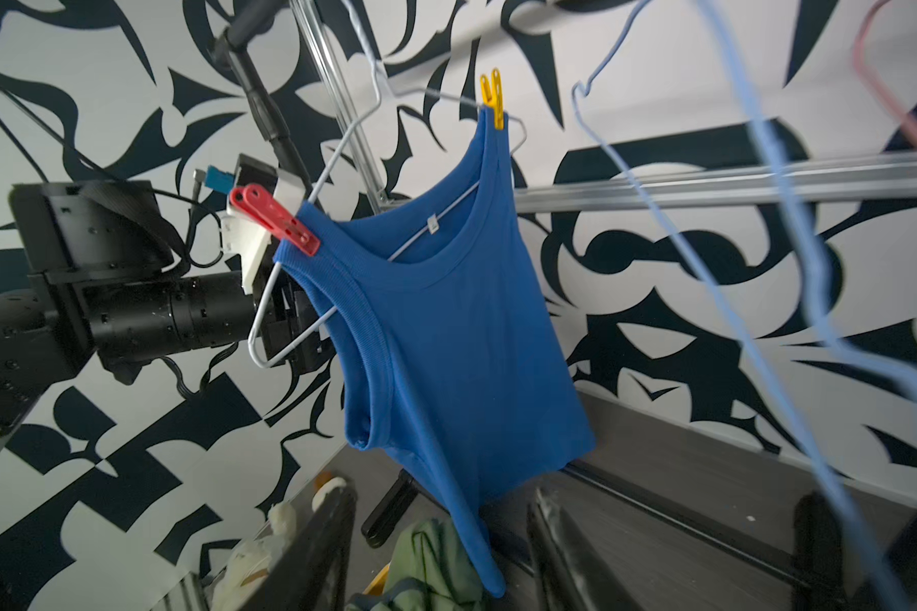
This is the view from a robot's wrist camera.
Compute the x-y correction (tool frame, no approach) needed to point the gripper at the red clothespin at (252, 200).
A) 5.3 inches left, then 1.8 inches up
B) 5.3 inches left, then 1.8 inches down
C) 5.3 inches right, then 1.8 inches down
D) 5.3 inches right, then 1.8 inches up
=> A
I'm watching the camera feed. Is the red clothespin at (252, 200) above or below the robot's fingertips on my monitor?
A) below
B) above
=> B
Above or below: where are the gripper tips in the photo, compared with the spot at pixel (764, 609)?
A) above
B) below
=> A
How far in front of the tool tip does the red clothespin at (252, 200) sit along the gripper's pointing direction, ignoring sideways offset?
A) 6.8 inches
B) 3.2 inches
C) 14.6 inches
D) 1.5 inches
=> A
